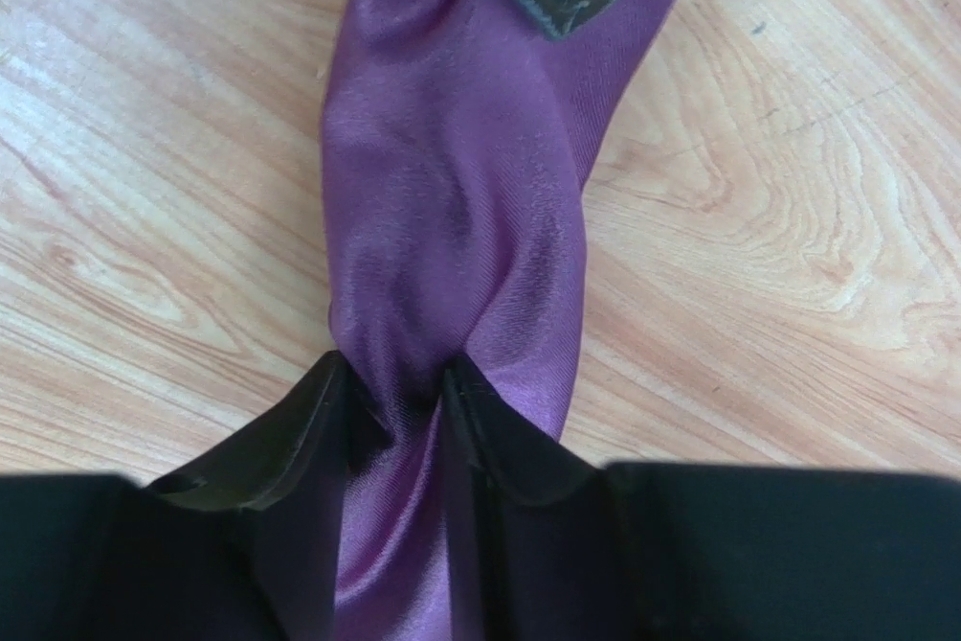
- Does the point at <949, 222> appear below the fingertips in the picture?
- no
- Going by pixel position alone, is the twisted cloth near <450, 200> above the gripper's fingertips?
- yes
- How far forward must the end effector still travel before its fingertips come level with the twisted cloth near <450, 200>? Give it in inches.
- about 0.7 inches
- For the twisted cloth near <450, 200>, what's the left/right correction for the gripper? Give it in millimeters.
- right: 13 millimeters
